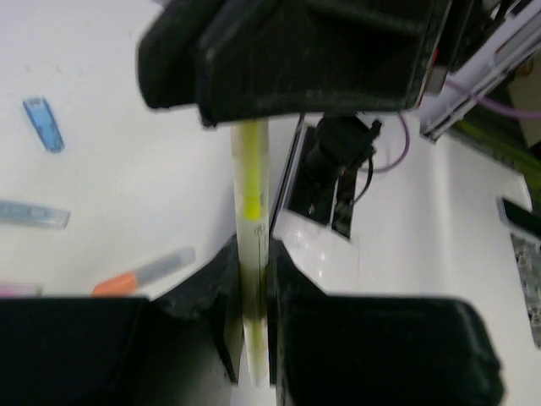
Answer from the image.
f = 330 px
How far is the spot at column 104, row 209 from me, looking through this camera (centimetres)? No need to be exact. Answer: 41 centimetres
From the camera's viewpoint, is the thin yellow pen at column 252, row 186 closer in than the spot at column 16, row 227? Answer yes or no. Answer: Yes
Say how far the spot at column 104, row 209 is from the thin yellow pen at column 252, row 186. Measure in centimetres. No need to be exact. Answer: 38 centimetres
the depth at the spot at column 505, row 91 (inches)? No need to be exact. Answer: 135 inches
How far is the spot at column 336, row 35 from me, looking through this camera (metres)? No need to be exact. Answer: 0.09 metres
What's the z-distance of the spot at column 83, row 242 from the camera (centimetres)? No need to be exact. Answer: 38 centimetres
